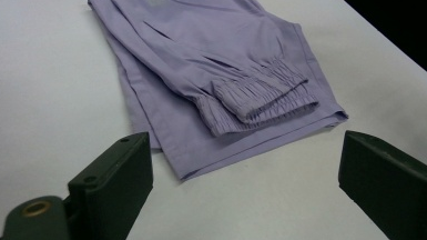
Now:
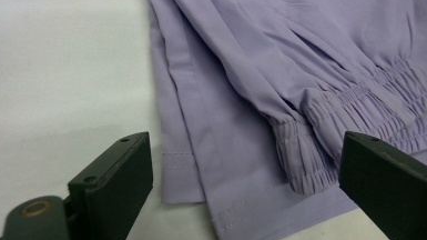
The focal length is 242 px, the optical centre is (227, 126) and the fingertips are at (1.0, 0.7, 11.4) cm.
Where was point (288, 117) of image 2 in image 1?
[201, 95]
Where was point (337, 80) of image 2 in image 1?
[235, 76]
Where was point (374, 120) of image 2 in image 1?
[260, 92]
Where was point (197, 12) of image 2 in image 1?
[141, 53]
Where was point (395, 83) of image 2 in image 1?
[274, 72]
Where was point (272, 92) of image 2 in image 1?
[190, 85]
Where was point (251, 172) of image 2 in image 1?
[187, 130]
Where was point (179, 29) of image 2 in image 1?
[133, 64]
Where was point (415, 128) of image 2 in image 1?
[293, 94]
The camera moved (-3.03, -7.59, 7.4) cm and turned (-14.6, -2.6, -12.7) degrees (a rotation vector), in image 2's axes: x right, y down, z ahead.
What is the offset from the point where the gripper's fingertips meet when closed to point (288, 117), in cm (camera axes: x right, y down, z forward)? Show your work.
Same point in image 1: (201, 95)
Lens distortion: small
Without the rotation = (201, 95) rotated by (14.6, 2.6, 12.7) degrees = (226, 25)
Disparity in y = 25 − 117 = -92 px
Pixels from centre = 25 − 126 = -101 px
Depth = (focal length × move down − pixels from centre × move ahead) / disparity = (242 × (-7.59) − (-101) × 7.4) / (-92) = (-1836.78 − (-747.4)) / (-92) = -1089.38 / (-92) = 11.8 cm
Right of the camera = (x − centre x) × depth / focal length = (288 − 227) × 11.8 / 242 = 3.0 cm
Down from the camera = (y − centre y) × depth / focal length = (117 − 126) × 11.8 / 242 = -0.4 cm
From the fingertips = (right, down, depth) − fingertips = (3.0, -0.4, 11.8) − (1.0, 0.7, 11.4) = (2.0, -1.1, 0.4) cm
If I closed now, would that point be between the fingertips? maybe
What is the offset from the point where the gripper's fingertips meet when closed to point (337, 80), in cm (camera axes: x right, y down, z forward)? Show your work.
Same point in image 1: (235, 76)
Lens distortion: small
Without the rotation = (235, 76) rotated by (14.6, 2.6, 12.7) degrees = (266, 11)
Disparity in x = 266 − 337 = -71 px
Pixels from centre = 266 − 227 = 39 px
Depth = (focal length × move right − pixels from centre × move ahead) / disparity = (242 × (-3.03) − 39 × 7.4) / (-71) = (-733.26 − 288.6) / (-71) = -1021.86 / (-71) = 14.4 cm
Right of the camera = (x − centre x) × depth / focal length = (337 − 227) × 14.4 / 242 = 6.5 cm
Down from the camera = (y − centre y) × depth / focal length = (80 − 126) × 14.4 / 242 = -2.7 cm
From the fingertips = (right, down, depth) − fingertips = (6.5, -2.7, 14.4) − (1.0, 0.7, 11.4) = (5.5, -3.4, 3.0) cm
If I closed now, would that point be between the fingertips? no
